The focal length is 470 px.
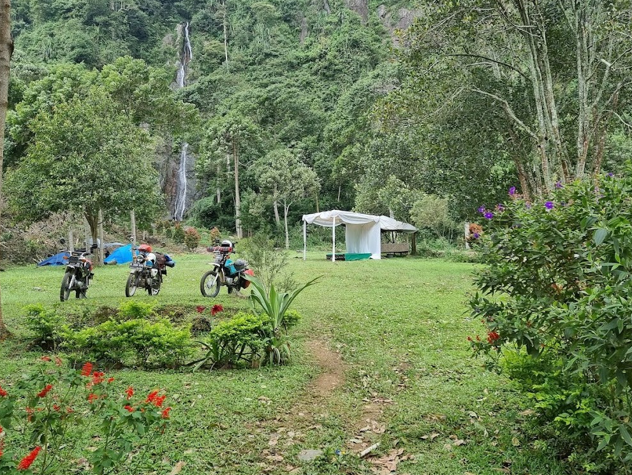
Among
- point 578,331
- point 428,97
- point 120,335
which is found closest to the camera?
point 578,331

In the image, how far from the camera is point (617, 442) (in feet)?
6.49

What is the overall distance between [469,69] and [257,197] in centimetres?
2149

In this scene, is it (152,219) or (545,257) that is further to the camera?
(152,219)

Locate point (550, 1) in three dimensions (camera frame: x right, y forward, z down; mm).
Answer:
(4921, 9993, -4957)

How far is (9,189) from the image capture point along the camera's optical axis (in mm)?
15585

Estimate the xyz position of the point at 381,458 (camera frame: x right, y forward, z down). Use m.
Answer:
(0.42, 3.01, 1.42)

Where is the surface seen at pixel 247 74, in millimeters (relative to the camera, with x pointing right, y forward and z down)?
(-6452, 45217, -15387)

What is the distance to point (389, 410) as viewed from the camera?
12.4ft

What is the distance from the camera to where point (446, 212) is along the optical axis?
952 inches

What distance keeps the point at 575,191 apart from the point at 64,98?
71.5 feet

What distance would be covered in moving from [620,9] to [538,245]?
857 cm

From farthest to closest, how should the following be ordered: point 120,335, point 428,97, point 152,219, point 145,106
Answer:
point 145,106 → point 152,219 → point 428,97 → point 120,335

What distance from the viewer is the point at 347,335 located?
20.9ft

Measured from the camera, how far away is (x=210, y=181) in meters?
37.2

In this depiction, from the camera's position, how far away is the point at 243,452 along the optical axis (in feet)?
9.56

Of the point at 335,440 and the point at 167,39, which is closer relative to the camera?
the point at 335,440

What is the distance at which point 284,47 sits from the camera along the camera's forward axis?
49.9 m

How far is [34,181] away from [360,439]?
50.1 ft

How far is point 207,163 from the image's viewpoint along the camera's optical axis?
33051 millimetres

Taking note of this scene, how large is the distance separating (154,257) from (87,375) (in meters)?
7.63

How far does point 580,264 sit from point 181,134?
2890 cm

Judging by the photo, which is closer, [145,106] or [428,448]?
[428,448]
